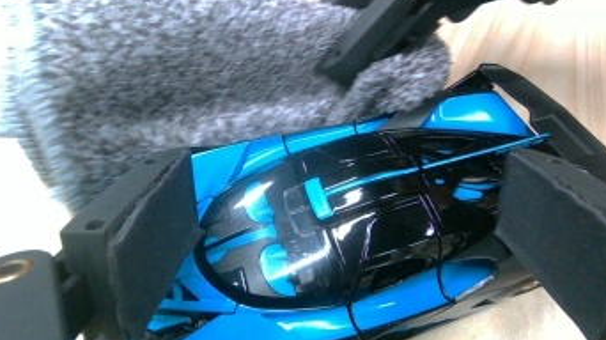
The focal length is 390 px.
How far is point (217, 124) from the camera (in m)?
0.125
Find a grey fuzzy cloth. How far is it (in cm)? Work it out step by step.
Pixel: (165, 57)
Endpoints: (6, 89), (438, 89)
Size in the image = 438 - 6 = 432 px
Actual size ≈ 12.9 cm
Distance from the camera = focal length · actual size / size in the image = 390 · 12.9 / 432 = 11.6 cm
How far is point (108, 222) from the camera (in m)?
0.061
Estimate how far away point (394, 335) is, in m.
0.101
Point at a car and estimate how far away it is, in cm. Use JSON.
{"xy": [349, 255], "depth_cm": 9.6}
